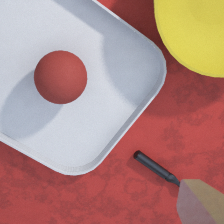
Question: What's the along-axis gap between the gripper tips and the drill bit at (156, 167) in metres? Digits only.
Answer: 0.227

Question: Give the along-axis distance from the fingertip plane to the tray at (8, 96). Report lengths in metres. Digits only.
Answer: 0.234

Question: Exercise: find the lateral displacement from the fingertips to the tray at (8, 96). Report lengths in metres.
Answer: left by 0.077

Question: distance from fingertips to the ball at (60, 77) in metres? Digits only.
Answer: 0.178

